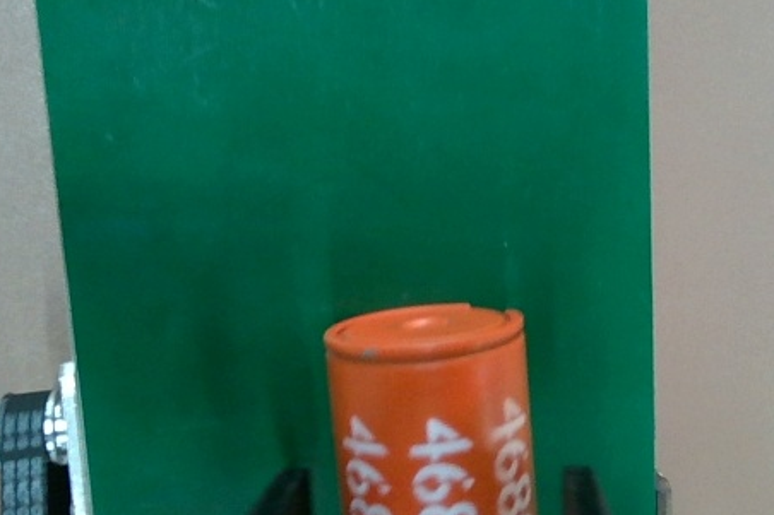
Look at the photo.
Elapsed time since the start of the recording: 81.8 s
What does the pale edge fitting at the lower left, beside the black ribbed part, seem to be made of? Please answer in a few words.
Shiny, silvery metal.

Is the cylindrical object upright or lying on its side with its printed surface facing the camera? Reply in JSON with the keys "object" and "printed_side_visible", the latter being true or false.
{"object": "cylinder", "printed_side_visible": true}

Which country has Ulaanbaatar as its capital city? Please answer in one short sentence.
Ulaanbaatar is the capital city of Mongolia.

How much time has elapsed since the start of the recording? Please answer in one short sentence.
The elapsed time since the start of the recording is 81.8 seconds.

Please state the horizontal and vertical adjustment that aligns the gripper's axis with the dark-green conveyor belt near (338, 89). Measure in millimetres.
left: 24 millimeters, up: 101 millimeters

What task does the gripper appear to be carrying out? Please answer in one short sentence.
The gripper appears to be picking up or placing an orange cylinder at a green surface.

